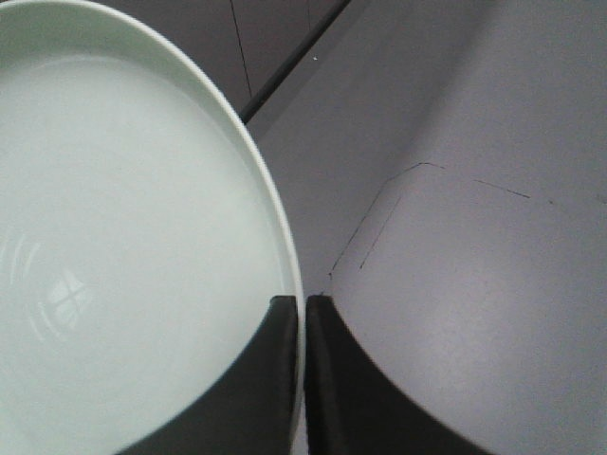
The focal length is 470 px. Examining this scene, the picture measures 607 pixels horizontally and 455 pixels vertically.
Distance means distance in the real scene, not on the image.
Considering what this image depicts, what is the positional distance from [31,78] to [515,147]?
144.6 cm

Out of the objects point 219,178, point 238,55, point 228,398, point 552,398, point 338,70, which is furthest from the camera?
point 338,70

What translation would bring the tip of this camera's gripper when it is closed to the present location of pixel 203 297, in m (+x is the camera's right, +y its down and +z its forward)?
(-0.030, -0.004, 0.024)

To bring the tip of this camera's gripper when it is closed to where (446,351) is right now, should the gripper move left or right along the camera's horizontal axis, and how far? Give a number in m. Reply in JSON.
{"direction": "right", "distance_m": 0.315}

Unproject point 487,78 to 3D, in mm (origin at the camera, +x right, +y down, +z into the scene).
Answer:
(643, -465, 1633)

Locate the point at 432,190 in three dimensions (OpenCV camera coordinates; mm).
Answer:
(370, -62, 1329)

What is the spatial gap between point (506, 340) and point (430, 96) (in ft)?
2.905

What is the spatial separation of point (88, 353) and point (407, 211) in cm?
119.4

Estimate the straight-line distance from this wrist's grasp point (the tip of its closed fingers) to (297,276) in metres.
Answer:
0.017

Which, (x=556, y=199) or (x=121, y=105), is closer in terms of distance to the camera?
(x=121, y=105)

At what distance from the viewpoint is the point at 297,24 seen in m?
1.611

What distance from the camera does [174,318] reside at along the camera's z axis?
0.143 metres

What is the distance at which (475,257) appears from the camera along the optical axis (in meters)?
1.171

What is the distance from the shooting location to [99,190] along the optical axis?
10.8 centimetres

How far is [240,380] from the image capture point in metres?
0.079

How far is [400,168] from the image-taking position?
1.398m

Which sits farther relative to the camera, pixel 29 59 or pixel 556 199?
pixel 556 199

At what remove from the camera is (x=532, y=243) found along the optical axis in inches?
46.52

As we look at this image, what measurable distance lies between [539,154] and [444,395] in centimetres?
78.9

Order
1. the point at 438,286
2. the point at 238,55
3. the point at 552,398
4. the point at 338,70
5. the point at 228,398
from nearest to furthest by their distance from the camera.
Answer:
the point at 228,398 → the point at 552,398 → the point at 438,286 → the point at 238,55 → the point at 338,70

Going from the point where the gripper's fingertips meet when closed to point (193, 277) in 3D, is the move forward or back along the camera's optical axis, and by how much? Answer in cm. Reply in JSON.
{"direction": "forward", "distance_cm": 2.5}

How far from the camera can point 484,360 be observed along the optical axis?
3.317ft

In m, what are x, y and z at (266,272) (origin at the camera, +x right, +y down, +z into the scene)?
(-0.011, 0.019, 0.144)

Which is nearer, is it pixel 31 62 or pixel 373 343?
pixel 31 62

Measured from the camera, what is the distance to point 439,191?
4.334 ft

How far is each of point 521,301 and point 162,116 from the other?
3.628ft

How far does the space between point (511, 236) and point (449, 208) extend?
0.172m
